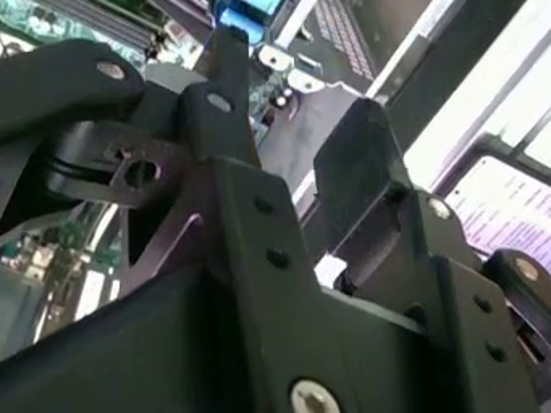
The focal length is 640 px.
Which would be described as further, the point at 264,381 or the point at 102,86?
the point at 102,86

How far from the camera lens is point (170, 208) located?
11.1 cm

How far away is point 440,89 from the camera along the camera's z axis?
244mm

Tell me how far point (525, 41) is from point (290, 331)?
40.0cm

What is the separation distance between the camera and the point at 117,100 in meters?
0.103

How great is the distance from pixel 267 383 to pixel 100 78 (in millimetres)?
60

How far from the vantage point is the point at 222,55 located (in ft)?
0.441

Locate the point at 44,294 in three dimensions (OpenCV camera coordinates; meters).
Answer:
(-0.160, 0.060, 0.443)

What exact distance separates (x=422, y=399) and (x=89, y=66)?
0.233 feet

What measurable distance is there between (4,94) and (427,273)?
0.070 meters

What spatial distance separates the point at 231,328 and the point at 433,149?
0.413m

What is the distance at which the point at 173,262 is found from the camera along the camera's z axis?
98 millimetres

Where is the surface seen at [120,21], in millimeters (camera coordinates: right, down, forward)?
(-93, -110, 369)

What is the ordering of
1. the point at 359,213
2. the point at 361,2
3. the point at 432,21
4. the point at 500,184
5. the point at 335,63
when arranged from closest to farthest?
the point at 359,213
the point at 432,21
the point at 335,63
the point at 361,2
the point at 500,184

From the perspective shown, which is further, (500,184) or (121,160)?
(500,184)

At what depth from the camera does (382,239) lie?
5.06 inches

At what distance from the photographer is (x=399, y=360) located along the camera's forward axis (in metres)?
0.089

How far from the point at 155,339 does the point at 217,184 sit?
2.6cm

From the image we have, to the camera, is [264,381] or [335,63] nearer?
[264,381]

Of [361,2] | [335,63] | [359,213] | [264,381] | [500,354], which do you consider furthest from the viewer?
[361,2]

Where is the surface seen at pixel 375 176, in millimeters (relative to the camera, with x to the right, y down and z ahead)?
(21, -7, 136)

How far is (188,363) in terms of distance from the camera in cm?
7.3

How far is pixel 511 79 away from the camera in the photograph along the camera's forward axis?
435 mm
